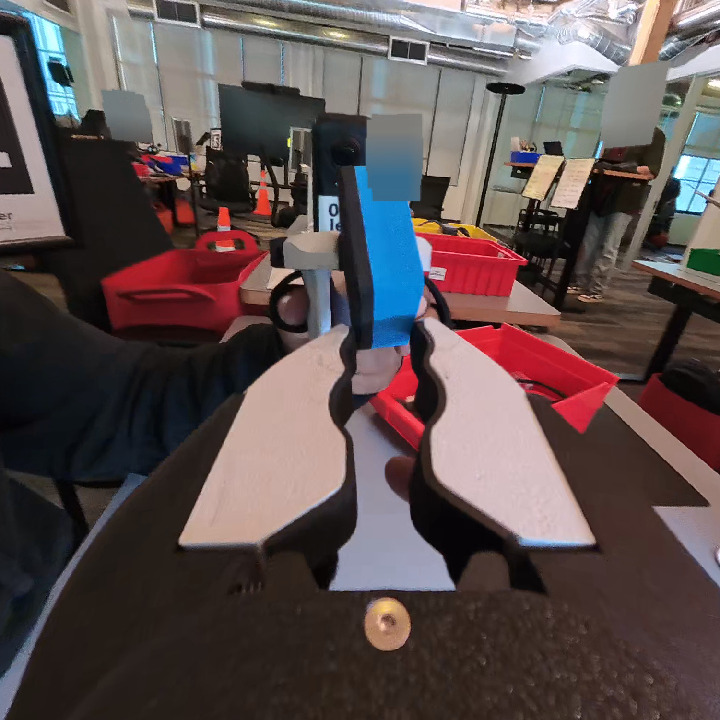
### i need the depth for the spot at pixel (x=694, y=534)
Its depth is about 16.3in.

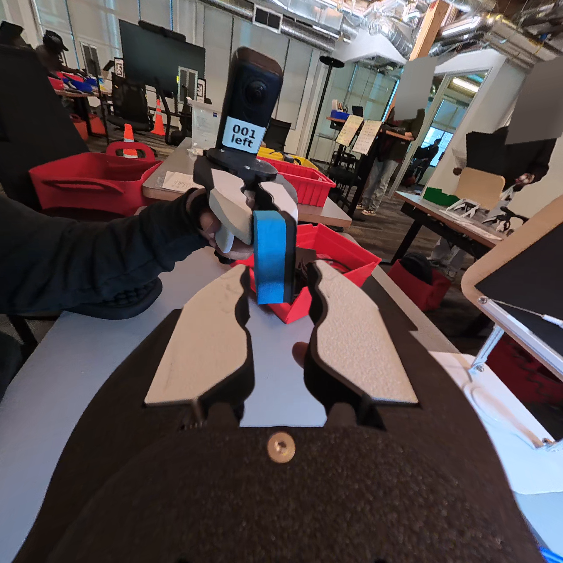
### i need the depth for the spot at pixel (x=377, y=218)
Its depth is about 161.1in.

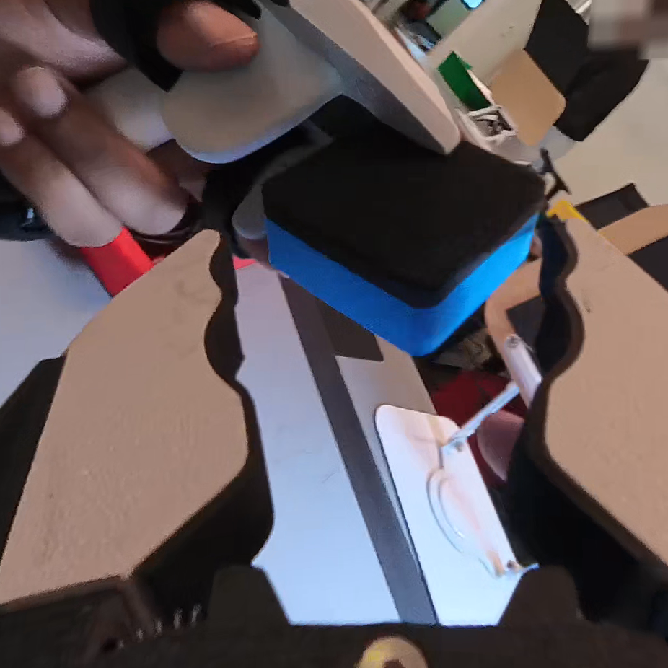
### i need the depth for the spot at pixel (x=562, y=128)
Its depth is about 82.5in.

